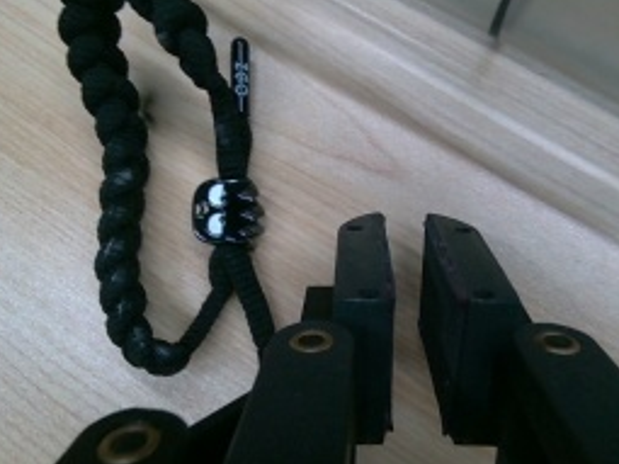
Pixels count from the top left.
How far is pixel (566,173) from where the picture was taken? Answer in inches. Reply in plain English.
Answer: It's about 4.4 inches away.
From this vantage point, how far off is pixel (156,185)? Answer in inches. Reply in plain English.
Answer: Roughly 4.8 inches from the viewpoint.
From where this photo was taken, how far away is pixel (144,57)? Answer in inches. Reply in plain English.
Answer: Maybe 5.1 inches.
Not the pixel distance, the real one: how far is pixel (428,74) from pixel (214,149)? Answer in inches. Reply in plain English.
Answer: That's roughly 2.0 inches.
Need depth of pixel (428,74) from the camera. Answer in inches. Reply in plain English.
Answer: 4.7 inches from the camera.
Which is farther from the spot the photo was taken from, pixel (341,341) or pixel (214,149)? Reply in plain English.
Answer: The more distant is pixel (214,149).
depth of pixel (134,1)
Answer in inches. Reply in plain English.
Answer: It's about 3.9 inches away.
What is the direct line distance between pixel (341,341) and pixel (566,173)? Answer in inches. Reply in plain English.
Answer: roughly 2.9 inches
